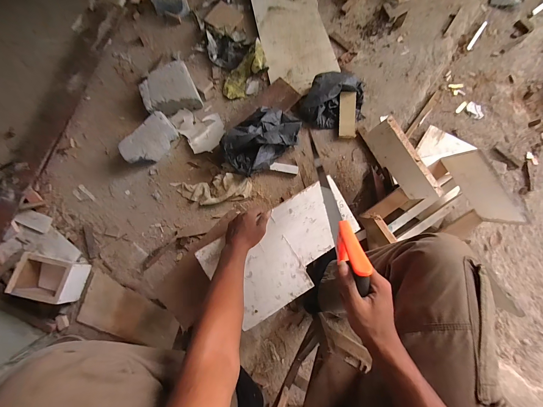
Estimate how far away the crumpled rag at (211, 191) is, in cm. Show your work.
Endpoints: (181, 195), (251, 182)
Physical size: about 25.8 cm
Size in the image = sqrt((251 - 181)^2 + (195 - 182)^2) = 71 px
Focal length: about 250 px
Depth = focal length * physical size / size in the image = 250 * 25.8 / 71 = 90.8 cm
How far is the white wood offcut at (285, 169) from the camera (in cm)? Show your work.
Endpoints: (269, 165), (298, 171)
Physical size: about 10.6 cm
Size in the image = sqrt((298 - 269)^2 + (171 - 165)^2) = 30 px
Depth = focal length * physical size / size in the image = 250 * 10.6 / 30 = 88.3 cm
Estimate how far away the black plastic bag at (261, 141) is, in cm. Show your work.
Endpoints: (235, 170), (295, 117)
Physical size: about 27.8 cm
Size in the image = sqrt((295 - 235)^2 + (170 - 117)^2) = 80 px
Depth = focal length * physical size / size in the image = 250 * 27.8 / 80 = 86.9 cm
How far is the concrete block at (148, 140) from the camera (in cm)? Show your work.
Endpoints: (126, 161), (170, 122)
Physical size: about 22.3 cm
Size in the image = sqrt((170 - 126)^2 + (161 - 122)^2) = 59 px
Depth = focal length * physical size / size in the image = 250 * 22.3 / 59 = 94.5 cm
